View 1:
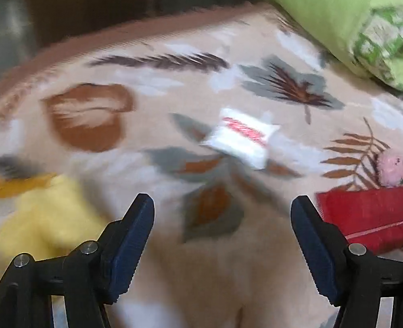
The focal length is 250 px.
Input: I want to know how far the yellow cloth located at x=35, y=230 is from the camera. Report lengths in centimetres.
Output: around 15.1 centimeters
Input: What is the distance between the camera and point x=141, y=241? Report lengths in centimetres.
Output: around 10.0 centimeters
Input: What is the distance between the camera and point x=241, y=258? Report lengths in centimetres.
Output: around 19.8 centimeters
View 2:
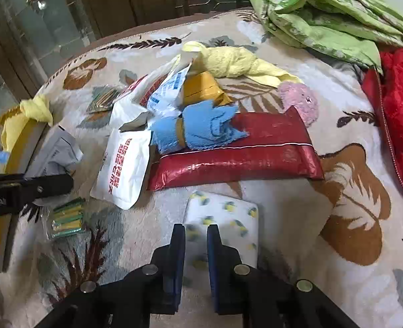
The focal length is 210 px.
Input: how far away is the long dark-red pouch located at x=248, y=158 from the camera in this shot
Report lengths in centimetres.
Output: around 17.4 centimeters
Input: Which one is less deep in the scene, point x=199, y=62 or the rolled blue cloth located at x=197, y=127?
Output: the rolled blue cloth located at x=197, y=127
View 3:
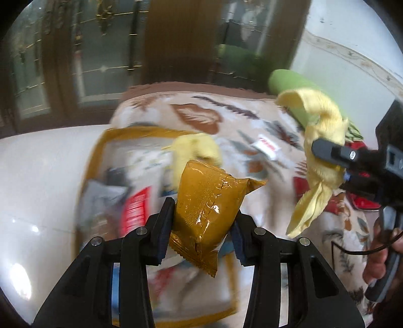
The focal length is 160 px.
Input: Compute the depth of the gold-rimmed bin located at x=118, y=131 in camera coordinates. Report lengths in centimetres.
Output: around 24.3 centimeters
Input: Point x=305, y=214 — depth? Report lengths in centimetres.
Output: around 13.5 centimeters
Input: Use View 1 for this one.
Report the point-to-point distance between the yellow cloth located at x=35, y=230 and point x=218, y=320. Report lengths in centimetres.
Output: around 15.3 centimeters
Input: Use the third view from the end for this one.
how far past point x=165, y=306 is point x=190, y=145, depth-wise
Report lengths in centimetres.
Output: around 9.5 centimeters
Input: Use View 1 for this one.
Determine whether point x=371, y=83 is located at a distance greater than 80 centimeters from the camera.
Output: nope
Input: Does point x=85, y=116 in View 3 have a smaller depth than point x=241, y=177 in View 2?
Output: nope
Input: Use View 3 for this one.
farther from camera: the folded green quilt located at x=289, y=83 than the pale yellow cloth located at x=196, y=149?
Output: yep
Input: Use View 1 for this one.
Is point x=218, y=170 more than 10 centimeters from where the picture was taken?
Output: yep
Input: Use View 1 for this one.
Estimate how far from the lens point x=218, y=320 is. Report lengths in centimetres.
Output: around 16.7 centimeters
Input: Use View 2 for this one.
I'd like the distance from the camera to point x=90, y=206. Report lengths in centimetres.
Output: around 18.7 centimeters
